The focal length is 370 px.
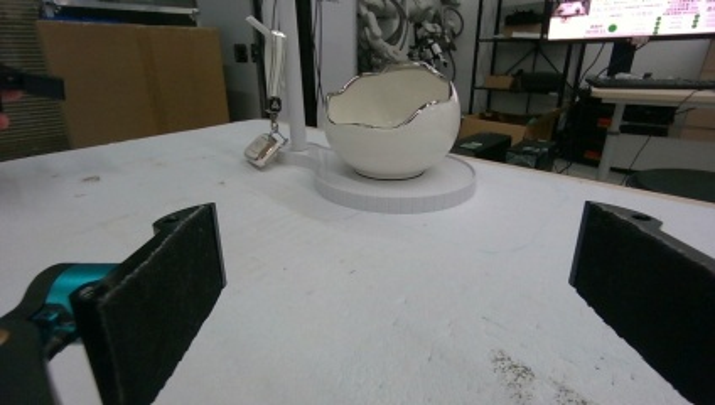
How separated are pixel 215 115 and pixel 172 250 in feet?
6.364

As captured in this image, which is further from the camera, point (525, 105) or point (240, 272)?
point (525, 105)

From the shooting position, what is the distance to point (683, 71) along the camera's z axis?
87.59 inches

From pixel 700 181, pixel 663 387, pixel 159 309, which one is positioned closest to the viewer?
pixel 159 309

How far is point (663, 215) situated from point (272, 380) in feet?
1.096

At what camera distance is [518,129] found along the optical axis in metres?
2.269

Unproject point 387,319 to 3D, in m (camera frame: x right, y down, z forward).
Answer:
(0.016, 0.062, 0.194)

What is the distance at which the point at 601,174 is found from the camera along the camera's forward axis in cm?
154.6

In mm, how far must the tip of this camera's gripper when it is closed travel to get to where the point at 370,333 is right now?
93

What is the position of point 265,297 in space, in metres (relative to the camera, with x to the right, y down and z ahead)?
(-0.053, 0.056, 0.212)

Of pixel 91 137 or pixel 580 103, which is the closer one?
pixel 91 137

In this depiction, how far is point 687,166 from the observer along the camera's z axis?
140.5 centimetres

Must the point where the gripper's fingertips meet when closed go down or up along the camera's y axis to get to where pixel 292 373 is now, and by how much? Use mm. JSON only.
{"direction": "down", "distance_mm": 70}

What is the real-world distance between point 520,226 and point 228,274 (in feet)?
0.722

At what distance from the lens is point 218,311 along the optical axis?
0.661 ft

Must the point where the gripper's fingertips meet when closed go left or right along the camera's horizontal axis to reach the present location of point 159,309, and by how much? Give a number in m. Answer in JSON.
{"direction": "left", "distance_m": 0.045}

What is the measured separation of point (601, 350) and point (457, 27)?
3.281 m

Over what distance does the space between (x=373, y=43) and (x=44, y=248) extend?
9.261 ft

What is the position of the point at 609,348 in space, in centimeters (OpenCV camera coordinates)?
(11.9, 6.9, 17.2)

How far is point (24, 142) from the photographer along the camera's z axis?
2357 mm

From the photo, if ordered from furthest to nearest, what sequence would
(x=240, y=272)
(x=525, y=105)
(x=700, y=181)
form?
(x=525, y=105)
(x=700, y=181)
(x=240, y=272)

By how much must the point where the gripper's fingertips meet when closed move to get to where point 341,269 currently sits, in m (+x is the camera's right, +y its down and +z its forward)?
(-0.019, 0.037, 0.126)

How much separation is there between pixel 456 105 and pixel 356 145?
0.097 meters

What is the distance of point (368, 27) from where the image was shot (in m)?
2.748

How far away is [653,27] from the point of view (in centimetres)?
128.4

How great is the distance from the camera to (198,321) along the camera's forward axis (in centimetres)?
8.1

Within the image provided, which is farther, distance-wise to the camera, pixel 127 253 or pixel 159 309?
pixel 127 253
